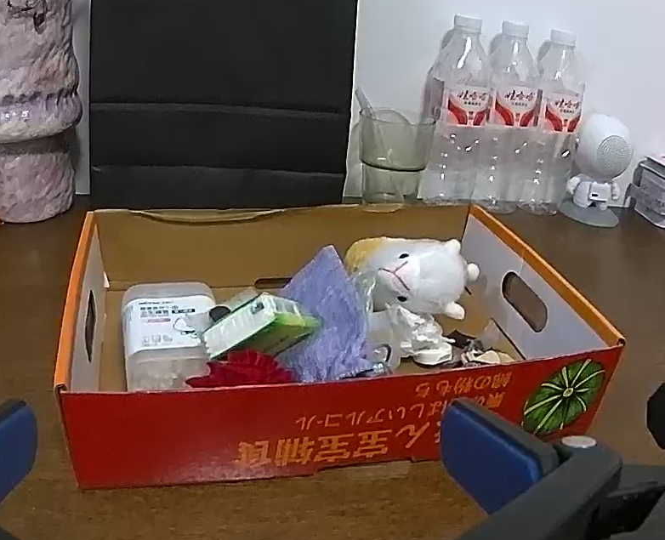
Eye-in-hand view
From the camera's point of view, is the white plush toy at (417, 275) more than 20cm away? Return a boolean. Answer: true
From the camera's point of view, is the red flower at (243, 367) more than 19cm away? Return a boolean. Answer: true
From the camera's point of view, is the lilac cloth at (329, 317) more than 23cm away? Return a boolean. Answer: true
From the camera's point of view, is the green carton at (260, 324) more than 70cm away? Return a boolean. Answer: false
